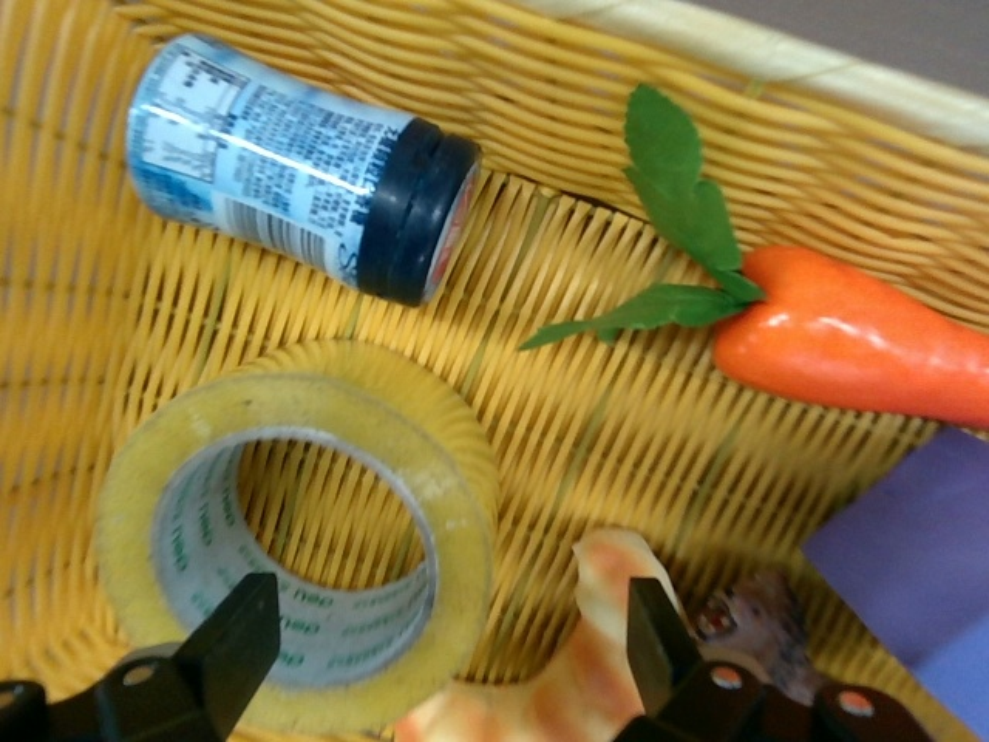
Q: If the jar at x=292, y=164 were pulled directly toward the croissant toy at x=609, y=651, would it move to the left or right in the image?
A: Right.
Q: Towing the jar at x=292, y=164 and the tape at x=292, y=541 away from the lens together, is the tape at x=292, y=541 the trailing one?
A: No.
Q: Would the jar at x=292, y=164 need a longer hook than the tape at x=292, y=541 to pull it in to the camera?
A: No.
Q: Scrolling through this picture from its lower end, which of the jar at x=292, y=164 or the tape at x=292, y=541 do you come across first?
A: The tape.
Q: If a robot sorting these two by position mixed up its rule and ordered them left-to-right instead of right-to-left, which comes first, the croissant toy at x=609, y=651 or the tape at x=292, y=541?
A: The tape.
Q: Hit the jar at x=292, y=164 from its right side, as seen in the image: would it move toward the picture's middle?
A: No.
